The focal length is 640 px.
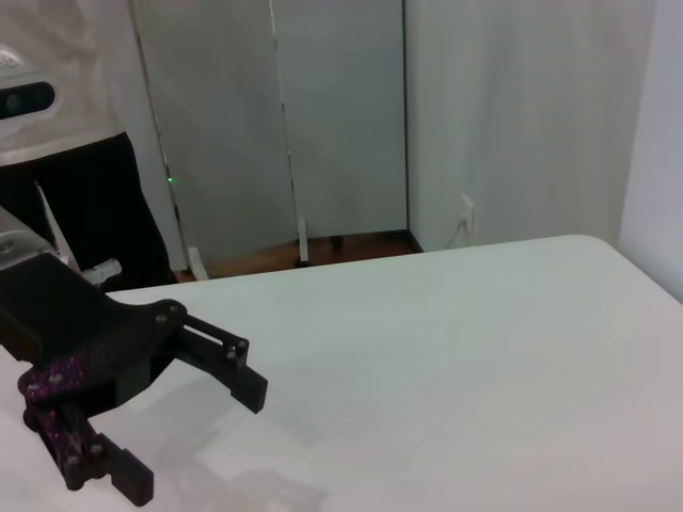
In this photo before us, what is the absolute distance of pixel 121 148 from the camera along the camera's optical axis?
1239 mm

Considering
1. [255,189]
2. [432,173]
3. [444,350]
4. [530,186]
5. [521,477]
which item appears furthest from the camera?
[255,189]

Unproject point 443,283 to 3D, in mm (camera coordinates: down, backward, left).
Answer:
(25, -639, -94)

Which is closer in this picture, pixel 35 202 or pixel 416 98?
pixel 35 202

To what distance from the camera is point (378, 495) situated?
0.413m

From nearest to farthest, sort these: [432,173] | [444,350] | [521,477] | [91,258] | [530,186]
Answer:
1. [521,477]
2. [444,350]
3. [530,186]
4. [91,258]
5. [432,173]

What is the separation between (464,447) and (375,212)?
1489 mm

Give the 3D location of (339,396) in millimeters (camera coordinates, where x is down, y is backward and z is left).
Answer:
(106, -496, 7)

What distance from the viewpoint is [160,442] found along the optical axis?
460 millimetres

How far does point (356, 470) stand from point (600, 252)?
38.8 cm

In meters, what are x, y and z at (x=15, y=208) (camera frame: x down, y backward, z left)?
(-0.090, -1.185, 0.605)

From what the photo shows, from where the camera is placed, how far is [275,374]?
0.522 m

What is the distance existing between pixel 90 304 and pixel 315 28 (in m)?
1.437

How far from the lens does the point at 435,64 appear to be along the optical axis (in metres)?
1.430

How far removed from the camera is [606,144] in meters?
0.874

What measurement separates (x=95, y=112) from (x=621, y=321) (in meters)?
0.980

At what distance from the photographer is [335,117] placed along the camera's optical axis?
176.4 cm

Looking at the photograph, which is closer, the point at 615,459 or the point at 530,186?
the point at 615,459

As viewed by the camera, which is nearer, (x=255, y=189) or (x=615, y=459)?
(x=615, y=459)

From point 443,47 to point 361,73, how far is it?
361 mm

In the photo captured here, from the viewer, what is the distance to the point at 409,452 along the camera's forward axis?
1.457ft

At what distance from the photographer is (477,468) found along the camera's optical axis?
16.93 inches

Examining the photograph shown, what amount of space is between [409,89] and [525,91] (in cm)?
61.8
